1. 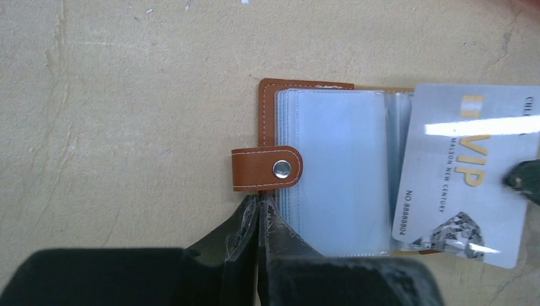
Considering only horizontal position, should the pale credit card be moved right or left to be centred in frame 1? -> left
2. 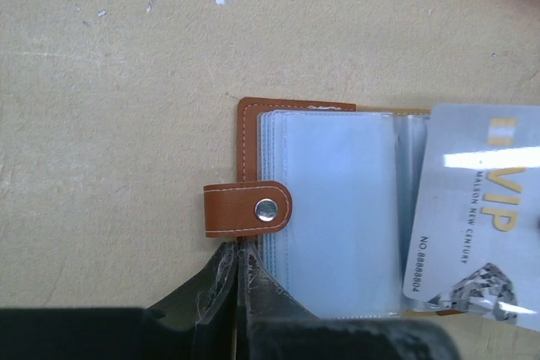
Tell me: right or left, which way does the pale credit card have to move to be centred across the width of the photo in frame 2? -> left
